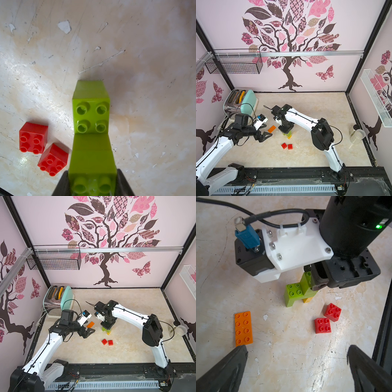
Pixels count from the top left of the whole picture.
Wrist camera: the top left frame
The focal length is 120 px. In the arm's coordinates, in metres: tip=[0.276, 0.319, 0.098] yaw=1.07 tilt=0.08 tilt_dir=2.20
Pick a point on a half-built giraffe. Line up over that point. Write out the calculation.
Half-built giraffe: pixel (91, 115)
Spot straight below the gripper: (91, 177)
Gap right in the image ≈ 0.000 m
Gap up in the image ≈ 0.037 m
Image right, in the arm's axes = (cos(yaw), sin(yaw)) = (cos(1.07), sin(1.07)) = (0.480, 0.877)
Image up, in the arm's axes = (-sin(yaw), cos(yaw)) = (-0.877, 0.480)
Move = gap right * image right + gap up * image up = 0.000 * (0.480, 0.877) + 0.037 * (-0.877, 0.480) = (-0.032, 0.018) m
New position = tip + move = (0.276, 0.319) + (-0.032, 0.018) = (0.244, 0.337) m
Distance to move = sqrt((-0.032)^2 + 0.018^2) = 0.037 m
Already lined up (within 0.02 m)? 0.037 >= 0.02, so no
